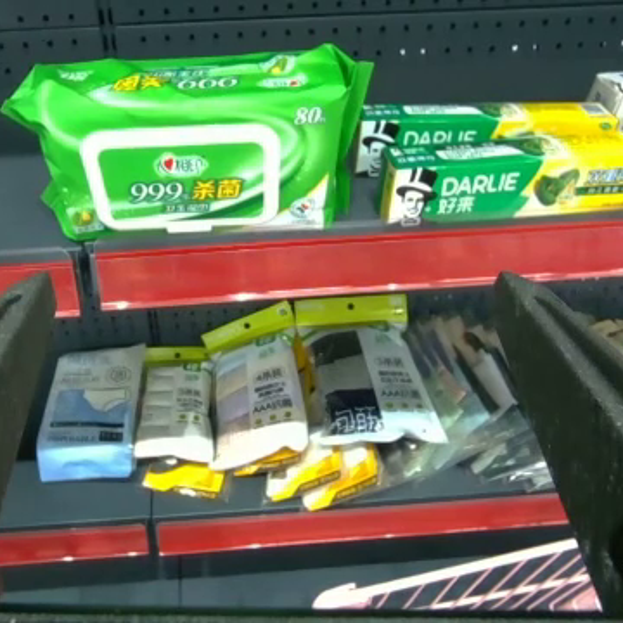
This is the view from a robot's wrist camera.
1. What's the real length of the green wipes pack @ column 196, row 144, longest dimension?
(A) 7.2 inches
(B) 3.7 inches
A
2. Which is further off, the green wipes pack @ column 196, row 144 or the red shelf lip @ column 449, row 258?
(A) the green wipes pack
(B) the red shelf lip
B
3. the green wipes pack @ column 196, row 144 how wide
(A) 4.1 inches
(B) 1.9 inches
A
